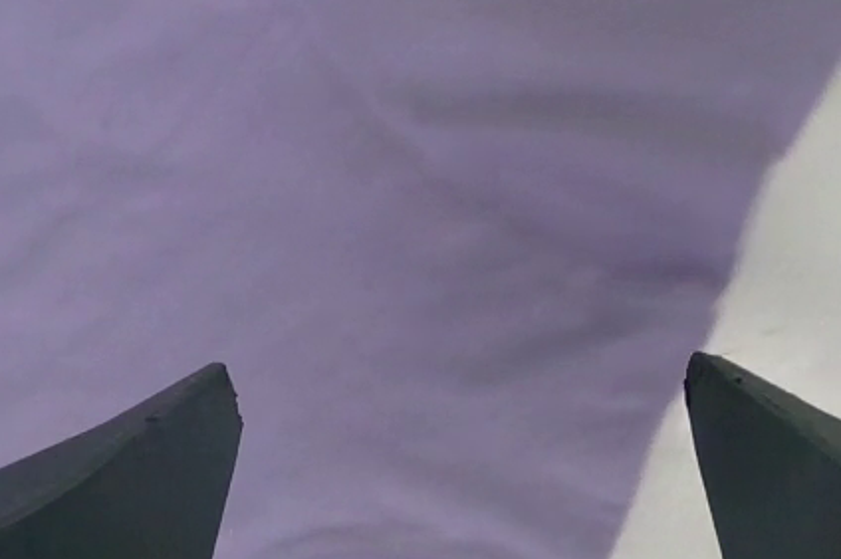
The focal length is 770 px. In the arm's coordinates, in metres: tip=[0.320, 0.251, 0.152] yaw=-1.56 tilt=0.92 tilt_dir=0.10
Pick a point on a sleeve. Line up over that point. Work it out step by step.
Sleeve: at (429, 155)
Going straight down, the gripper lands at: (511, 350)
Error right in the image ≈ -0.031 m
Error up in the image ≈ 0.076 m
Image right, in the arm's axes = (cos(yaw), sin(yaw)) = (cos(-1.56), sin(-1.56)) = (0.011, -1.000)
Image up, in the arm's axes = (-sin(yaw), cos(yaw)) = (1.000, 0.011)
Move = error right * image right + error up * image up = -0.031 * (0.011, -1.000) + 0.076 * (1.000, 0.011) = (0.076, 0.032) m
Goal = tip + move = (0.320, 0.251) + (0.076, 0.032) = (0.396, 0.283) m
Distance to move = sqrt(0.076^2 + 0.032^2) = 0.082 m
Lined up before moving (within 0.02 m)? 0.082 >= 0.02, so no
